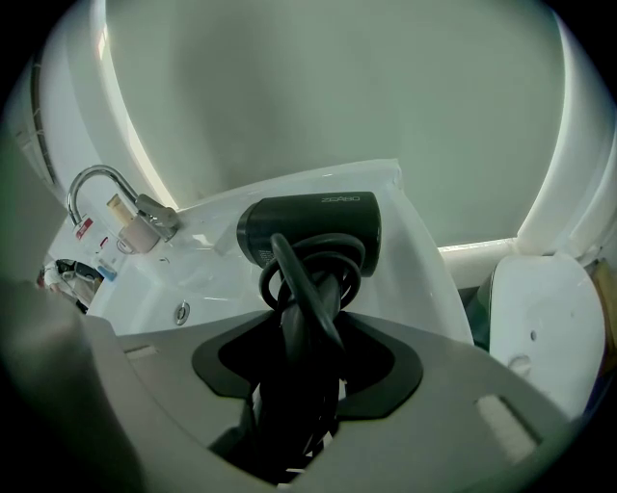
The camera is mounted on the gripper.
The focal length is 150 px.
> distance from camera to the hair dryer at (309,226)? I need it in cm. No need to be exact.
12
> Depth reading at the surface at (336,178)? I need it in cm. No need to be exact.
20
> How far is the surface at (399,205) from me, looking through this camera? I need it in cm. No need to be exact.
17
